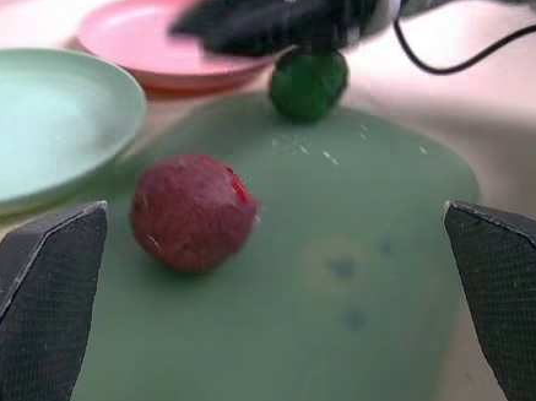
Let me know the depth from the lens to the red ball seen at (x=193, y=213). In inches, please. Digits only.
8.5
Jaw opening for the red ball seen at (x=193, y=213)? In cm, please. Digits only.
5.7
